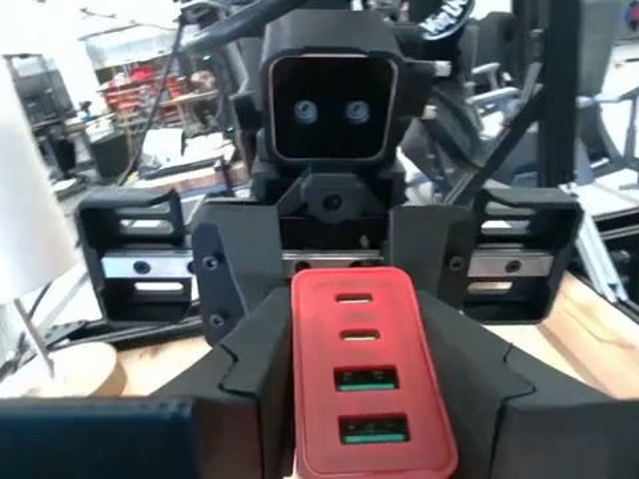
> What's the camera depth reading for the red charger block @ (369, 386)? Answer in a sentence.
As far as I can tell, the red charger block @ (369, 386) is 82 millimetres from the camera.
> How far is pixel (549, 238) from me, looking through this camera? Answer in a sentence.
Pixel (549, 238) appears at a camera distance of 166 millimetres.
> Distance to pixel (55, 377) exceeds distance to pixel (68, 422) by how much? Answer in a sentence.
Measured from the camera, pixel (55, 377) sits behind pixel (68, 422) by 472 millimetres.
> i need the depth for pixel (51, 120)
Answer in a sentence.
The scene depth at pixel (51, 120) is 3856 millimetres.
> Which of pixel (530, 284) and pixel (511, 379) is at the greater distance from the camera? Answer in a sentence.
Between pixel (530, 284) and pixel (511, 379), the greater distance from the camera belongs to pixel (530, 284).
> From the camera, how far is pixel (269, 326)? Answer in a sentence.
The depth of pixel (269, 326) is 84 millimetres.
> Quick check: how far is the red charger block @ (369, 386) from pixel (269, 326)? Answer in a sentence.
Going straight from the red charger block @ (369, 386) to pixel (269, 326) covers 22 millimetres.
